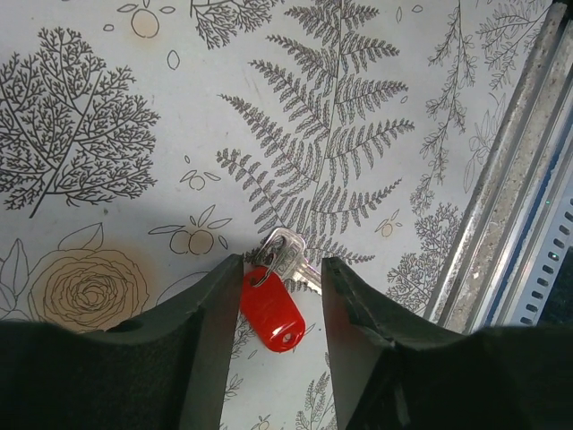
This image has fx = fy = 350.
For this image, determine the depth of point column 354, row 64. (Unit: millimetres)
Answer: 158
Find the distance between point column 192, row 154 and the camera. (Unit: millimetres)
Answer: 134
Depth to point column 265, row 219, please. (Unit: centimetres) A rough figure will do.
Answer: 15
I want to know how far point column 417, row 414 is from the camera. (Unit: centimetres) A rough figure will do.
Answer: 5
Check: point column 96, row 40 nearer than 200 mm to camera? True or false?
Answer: true
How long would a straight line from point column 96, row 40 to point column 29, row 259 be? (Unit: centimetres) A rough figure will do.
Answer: 8
